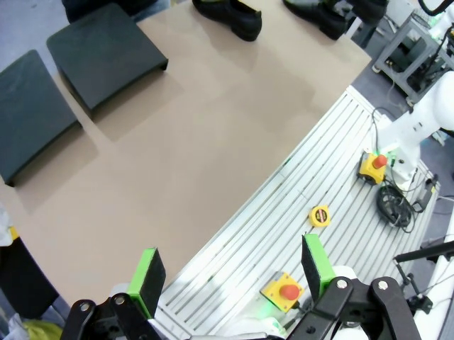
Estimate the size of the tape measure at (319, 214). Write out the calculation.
True size: about 6.0 cm
Opposite edges: (319, 205), (319, 227)
Apparent size = 227 - 205 = 22 px
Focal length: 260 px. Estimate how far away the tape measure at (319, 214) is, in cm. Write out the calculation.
Depth = focal length * true size / apparent size = 260 * 6.0 / 22 = 70.9 cm
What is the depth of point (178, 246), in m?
0.478
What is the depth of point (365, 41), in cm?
216.4
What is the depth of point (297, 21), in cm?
79.5
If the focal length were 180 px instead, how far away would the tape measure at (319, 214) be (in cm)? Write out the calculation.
Depth = focal length * true size / apparent size = 180 * 6.0 / 22 = 49.1 cm
